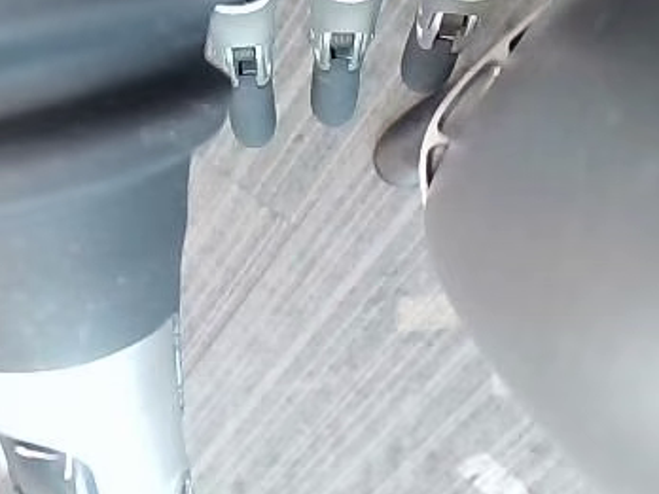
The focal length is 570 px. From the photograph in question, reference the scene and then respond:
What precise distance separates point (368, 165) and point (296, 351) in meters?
0.221

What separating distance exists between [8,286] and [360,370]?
62.3 centimetres

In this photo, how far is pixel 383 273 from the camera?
0.649 meters

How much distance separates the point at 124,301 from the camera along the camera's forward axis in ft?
0.245

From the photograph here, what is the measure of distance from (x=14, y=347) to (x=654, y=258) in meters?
0.108

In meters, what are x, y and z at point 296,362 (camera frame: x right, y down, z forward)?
(-0.038, 0.136, 0.669)

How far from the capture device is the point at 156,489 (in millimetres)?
119

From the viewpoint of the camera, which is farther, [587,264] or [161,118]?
[587,264]

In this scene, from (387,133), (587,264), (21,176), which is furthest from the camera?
(387,133)

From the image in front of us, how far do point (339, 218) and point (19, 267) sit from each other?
590 millimetres

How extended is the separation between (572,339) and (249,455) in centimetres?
62.8

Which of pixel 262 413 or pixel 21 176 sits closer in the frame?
pixel 21 176

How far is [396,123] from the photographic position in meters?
0.600

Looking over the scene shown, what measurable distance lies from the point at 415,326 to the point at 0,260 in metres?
0.616

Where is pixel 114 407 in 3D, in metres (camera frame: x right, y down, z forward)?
(-0.032, 0.024, 0.080)

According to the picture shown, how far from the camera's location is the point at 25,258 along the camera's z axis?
0.058 metres

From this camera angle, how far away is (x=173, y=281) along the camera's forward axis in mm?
89

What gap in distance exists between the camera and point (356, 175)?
63.7 centimetres

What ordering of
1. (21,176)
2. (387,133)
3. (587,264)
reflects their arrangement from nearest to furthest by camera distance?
1. (21,176)
2. (587,264)
3. (387,133)

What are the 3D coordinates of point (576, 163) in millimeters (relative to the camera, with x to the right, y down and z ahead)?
(52, -17, 136)

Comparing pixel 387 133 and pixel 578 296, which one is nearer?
pixel 578 296

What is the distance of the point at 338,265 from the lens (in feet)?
2.137

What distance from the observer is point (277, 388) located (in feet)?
2.216
